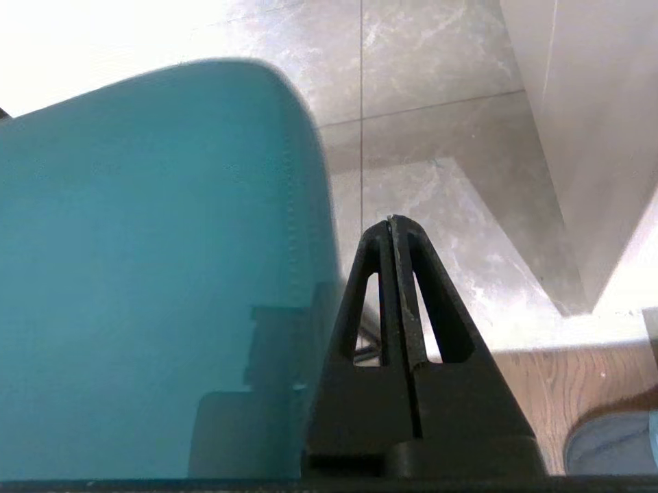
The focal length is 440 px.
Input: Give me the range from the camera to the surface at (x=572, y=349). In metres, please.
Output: 0.650
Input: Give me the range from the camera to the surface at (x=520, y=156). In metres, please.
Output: 0.861
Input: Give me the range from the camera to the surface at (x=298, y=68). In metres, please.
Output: 1.216
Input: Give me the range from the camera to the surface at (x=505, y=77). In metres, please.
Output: 0.987
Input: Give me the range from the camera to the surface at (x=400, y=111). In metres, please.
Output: 1.018
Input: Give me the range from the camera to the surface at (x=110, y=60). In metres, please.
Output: 1.501
